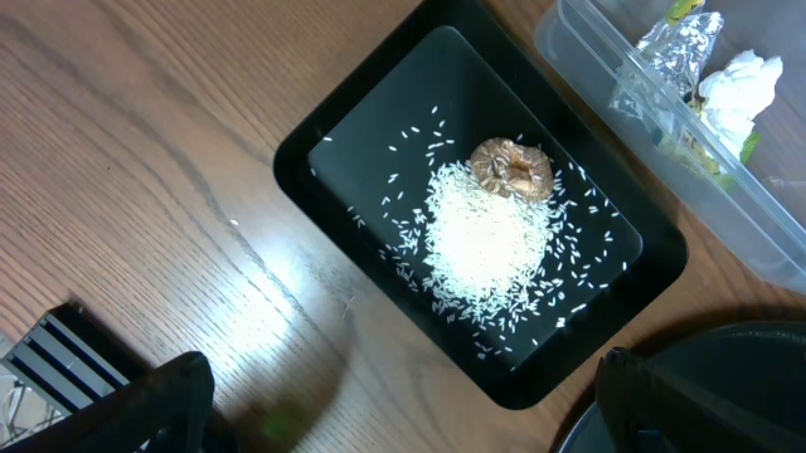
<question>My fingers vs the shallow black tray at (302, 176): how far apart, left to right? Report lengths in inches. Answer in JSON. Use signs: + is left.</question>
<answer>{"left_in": 3.2}</answer>
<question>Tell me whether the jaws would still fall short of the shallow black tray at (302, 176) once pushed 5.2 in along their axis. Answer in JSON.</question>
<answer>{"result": true}</answer>
